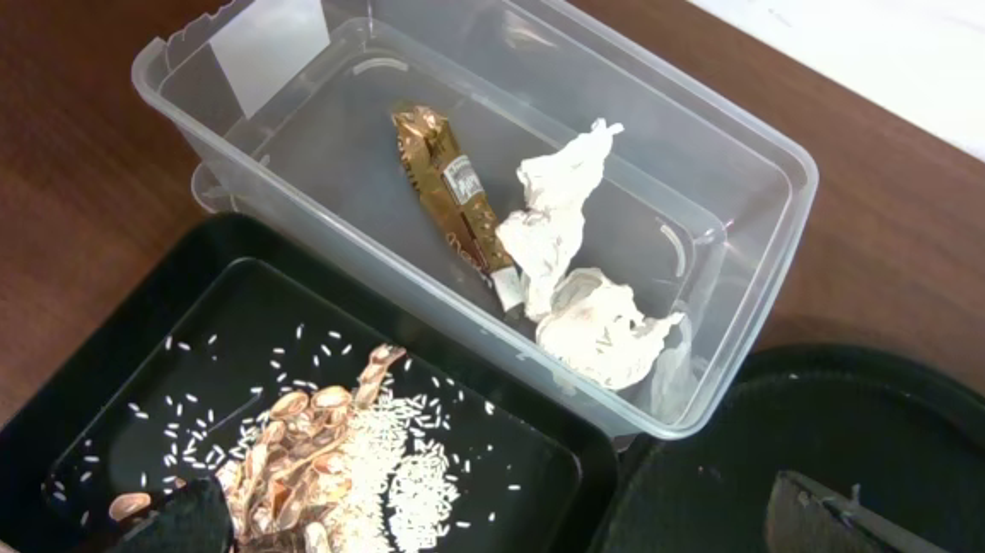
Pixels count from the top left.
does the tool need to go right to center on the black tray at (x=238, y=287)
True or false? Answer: False
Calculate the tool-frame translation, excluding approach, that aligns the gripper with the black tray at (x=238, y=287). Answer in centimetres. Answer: 15.9 cm to the left, 6.3 cm down
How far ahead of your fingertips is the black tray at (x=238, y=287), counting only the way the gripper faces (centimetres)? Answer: 23.4 cm
